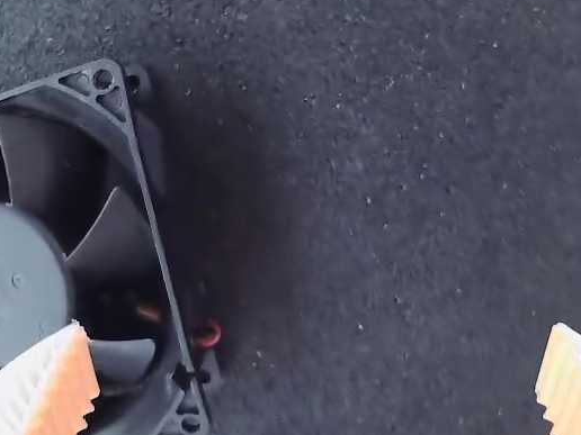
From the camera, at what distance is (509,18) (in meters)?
0.15

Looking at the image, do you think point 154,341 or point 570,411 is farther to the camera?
point 154,341

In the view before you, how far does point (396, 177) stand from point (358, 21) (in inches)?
1.70

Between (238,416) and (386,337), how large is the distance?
0.05 meters

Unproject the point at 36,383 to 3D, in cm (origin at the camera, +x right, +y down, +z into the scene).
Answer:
(-4.8, 3.1, 10.4)

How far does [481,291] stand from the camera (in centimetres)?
17.0

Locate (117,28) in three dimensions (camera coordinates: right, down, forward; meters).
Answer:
(-0.047, -0.052, 0.154)

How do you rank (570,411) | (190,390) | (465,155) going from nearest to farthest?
(570,411), (190,390), (465,155)

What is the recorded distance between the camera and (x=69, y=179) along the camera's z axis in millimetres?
139

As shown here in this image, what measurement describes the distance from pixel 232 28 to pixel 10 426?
0.11 meters

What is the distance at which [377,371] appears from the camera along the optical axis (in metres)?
0.17

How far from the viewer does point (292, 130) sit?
0.16m

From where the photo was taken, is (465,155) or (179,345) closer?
(179,345)

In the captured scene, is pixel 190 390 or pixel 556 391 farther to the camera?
pixel 190 390

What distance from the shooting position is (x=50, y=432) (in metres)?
0.10

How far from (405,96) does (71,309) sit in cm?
10.1

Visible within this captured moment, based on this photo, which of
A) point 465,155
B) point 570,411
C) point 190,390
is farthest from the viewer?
point 465,155

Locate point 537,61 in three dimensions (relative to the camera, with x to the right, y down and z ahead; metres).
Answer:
(0.069, -0.045, 0.157)

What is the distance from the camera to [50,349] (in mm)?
114

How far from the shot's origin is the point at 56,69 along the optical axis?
0.510 feet

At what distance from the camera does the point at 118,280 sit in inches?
5.69

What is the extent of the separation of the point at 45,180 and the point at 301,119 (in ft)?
0.22

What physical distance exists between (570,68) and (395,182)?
0.06 m
